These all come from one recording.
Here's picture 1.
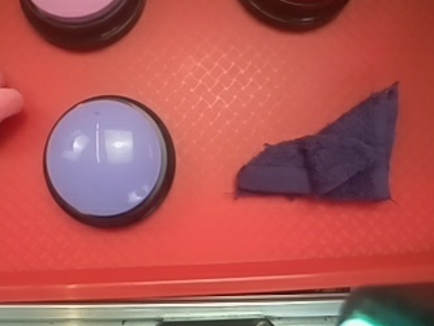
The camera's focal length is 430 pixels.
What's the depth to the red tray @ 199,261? 0.287 m
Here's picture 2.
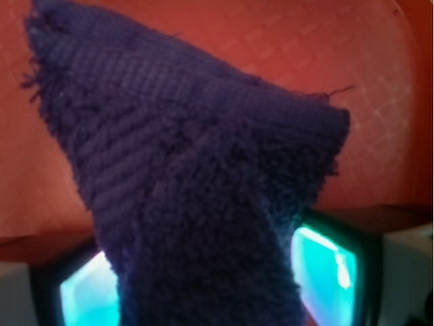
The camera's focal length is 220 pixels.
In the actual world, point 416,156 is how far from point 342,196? 0.031 m
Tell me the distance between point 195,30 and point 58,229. 0.075 m
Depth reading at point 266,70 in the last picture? 0.068 m
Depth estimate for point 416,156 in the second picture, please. 0.068 m
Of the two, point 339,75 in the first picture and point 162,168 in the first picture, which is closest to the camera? Point 162,168 in the first picture
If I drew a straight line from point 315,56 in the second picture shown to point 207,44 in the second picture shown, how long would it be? 0.034 m
